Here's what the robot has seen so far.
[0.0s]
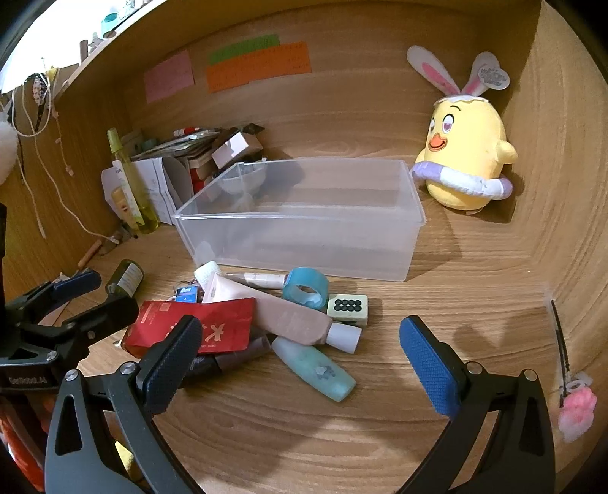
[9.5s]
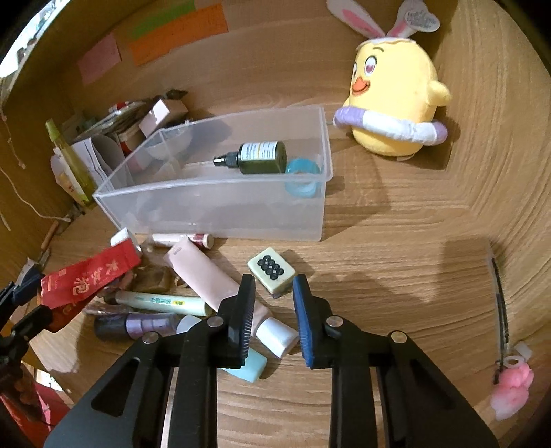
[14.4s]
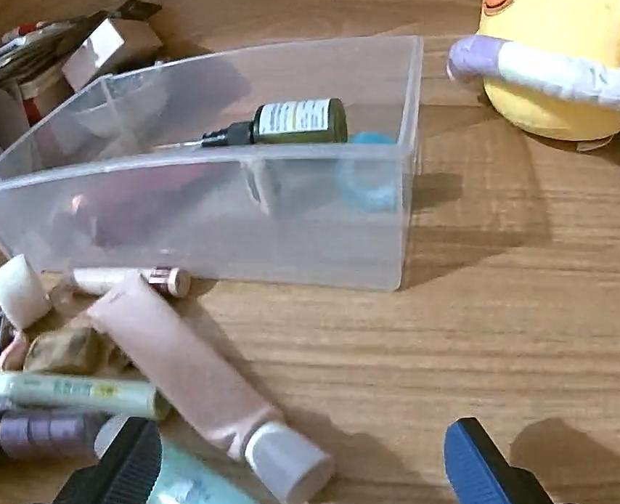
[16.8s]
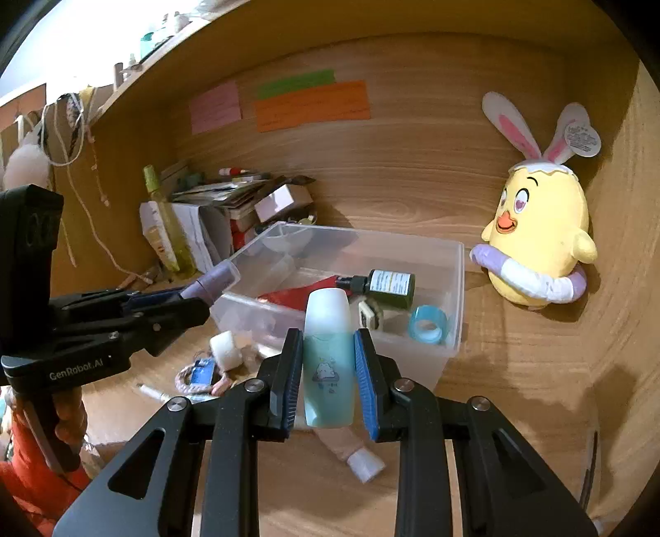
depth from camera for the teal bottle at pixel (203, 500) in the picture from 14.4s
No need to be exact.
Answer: Approx. 0.13 m.
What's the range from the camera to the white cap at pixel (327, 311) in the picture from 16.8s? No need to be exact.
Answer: Approx. 0.13 m.
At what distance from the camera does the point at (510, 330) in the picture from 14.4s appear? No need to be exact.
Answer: Approx. 0.17 m.
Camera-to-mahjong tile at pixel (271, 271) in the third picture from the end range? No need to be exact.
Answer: Approx. 0.16 m.
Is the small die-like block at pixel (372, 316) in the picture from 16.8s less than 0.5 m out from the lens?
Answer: Yes.
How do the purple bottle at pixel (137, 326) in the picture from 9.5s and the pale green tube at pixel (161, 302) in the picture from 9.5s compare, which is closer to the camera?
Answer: The purple bottle.
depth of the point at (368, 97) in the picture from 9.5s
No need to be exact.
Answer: Approx. 0.20 m.
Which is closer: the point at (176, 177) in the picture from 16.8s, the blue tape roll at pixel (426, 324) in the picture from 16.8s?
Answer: The blue tape roll at pixel (426, 324) in the picture from 16.8s.
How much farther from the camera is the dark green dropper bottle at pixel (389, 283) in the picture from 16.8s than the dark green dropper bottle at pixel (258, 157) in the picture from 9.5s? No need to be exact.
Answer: 0.04 m.
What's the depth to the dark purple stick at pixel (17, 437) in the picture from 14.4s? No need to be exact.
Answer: Approx. 0.14 m.
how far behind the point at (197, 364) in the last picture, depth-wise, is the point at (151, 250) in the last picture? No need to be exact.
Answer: Approx. 0.25 m.
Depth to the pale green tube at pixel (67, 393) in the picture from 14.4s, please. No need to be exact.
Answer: Approx. 0.17 m.
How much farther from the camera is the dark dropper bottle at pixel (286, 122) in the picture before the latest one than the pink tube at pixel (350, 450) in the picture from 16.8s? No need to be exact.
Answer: 0.11 m.
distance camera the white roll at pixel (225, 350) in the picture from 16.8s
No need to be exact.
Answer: Approx. 0.23 m.
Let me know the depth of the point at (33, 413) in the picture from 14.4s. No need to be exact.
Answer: Approx. 0.15 m.
